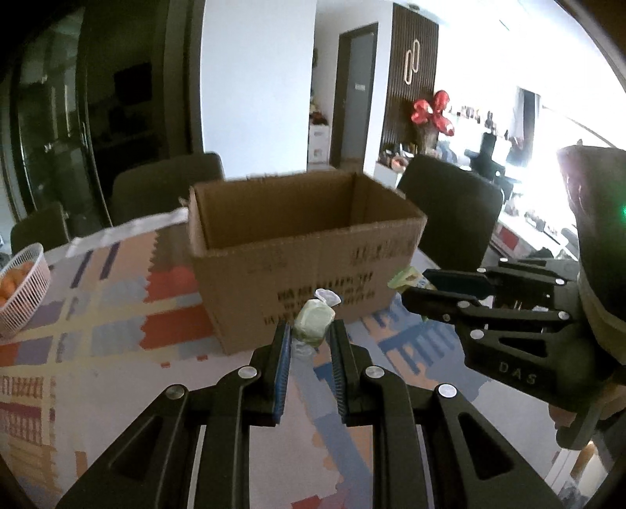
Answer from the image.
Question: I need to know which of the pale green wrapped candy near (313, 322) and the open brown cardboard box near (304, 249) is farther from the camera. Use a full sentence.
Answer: Between the pale green wrapped candy near (313, 322) and the open brown cardboard box near (304, 249), the more distant from the lens is the open brown cardboard box.

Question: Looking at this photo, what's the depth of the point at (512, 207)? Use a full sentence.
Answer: The point at (512, 207) appears at a camera distance of 162cm.

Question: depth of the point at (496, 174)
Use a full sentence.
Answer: The picture puts the point at (496, 174) at a depth of 255cm.

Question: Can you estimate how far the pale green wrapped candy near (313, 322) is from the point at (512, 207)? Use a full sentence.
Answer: The actual distance between the point at (512, 207) and the pale green wrapped candy near (313, 322) is close to 249cm.

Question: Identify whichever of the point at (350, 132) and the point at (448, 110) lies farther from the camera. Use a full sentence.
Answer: Of the point at (350, 132) and the point at (448, 110), the one with the larger depth is the point at (350, 132).

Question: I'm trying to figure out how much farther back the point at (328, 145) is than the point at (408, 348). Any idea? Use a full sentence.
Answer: Seen from the camera, the point at (328, 145) lies further off than the point at (408, 348) by about 301cm.

